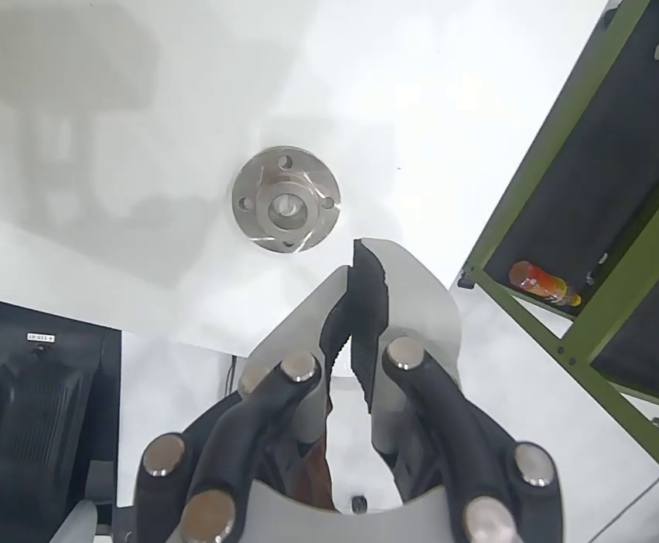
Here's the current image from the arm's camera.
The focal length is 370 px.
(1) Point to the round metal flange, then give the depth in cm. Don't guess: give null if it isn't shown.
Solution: [286, 201], 18.7 cm
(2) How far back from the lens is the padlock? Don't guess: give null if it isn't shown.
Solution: null
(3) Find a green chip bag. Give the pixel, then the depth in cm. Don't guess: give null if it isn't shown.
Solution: null
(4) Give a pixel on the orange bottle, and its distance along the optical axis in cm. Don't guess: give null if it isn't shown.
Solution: [545, 285], 80.7 cm
